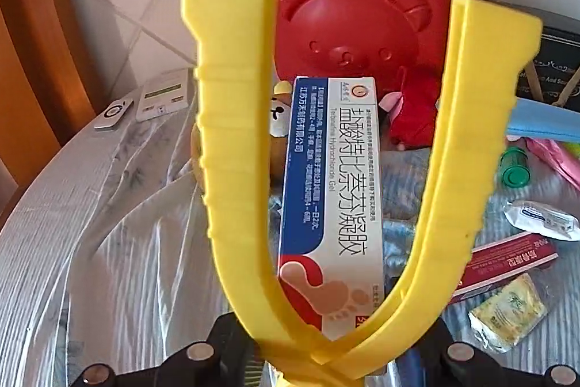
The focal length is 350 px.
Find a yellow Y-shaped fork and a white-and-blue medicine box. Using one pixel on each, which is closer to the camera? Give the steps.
Yellow Y-shaped fork: pixel (236, 180), depth ≈ 6.3 cm
White-and-blue medicine box: pixel (328, 197), depth ≈ 13.6 cm
Depths: 6.3 < 13.6
Closer: yellow Y-shaped fork
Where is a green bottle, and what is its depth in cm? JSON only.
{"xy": [515, 165], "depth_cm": 41.2}
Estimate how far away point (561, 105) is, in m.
0.488
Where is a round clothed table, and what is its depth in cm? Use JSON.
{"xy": [110, 266], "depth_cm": 36.4}
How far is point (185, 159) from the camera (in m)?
0.479
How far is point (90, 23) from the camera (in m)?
0.587
